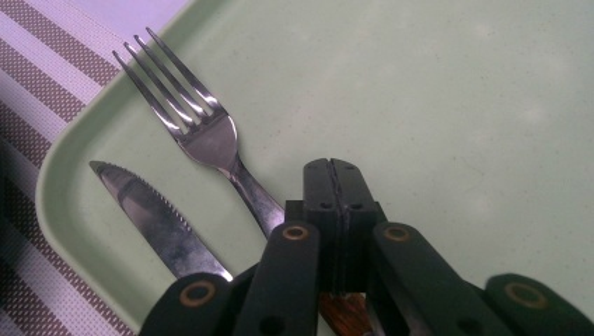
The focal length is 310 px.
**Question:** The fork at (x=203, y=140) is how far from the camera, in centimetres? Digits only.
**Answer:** 12.7

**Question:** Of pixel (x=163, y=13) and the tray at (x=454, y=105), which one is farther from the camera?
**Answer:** pixel (x=163, y=13)

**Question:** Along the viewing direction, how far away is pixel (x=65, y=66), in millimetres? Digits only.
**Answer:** 149

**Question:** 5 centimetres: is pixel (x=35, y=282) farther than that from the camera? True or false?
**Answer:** true

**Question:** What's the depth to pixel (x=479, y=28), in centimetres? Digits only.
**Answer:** 13.5

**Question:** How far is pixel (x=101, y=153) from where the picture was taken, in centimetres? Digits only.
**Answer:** 12.9

